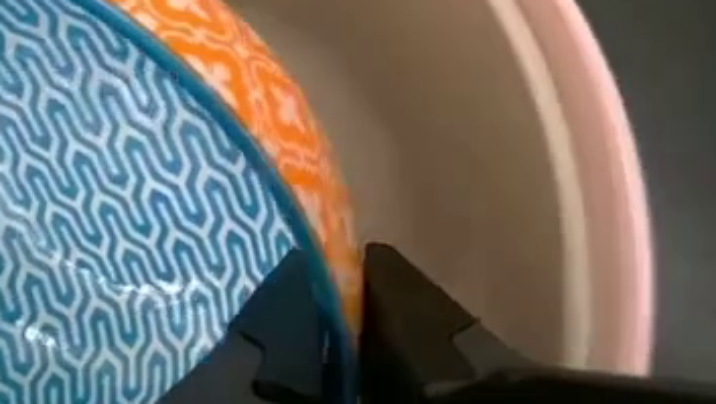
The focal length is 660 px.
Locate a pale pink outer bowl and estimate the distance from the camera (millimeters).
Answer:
(619, 242), 110 millimeters

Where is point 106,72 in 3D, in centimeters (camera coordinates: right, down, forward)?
(-4.6, -2.4, 11.4)

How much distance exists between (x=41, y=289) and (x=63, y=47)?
52mm

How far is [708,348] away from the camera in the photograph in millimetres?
197

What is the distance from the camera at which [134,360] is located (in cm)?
13.1

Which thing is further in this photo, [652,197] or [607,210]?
[652,197]

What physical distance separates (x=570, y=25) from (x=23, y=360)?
0.122 meters

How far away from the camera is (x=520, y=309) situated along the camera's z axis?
12.1 centimetres

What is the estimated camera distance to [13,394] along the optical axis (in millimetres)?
129

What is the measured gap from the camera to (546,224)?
11.6 centimetres

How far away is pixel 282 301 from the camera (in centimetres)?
8.2

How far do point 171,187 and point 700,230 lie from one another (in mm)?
151

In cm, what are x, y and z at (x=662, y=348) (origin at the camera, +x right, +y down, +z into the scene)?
(8.1, 3.9, 19.8)

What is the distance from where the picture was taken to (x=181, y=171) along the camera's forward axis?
4.78 inches

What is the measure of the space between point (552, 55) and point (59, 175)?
9.4 cm

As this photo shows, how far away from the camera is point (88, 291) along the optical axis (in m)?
0.131

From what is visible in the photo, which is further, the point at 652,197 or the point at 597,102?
the point at 652,197

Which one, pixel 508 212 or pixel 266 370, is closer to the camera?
pixel 266 370
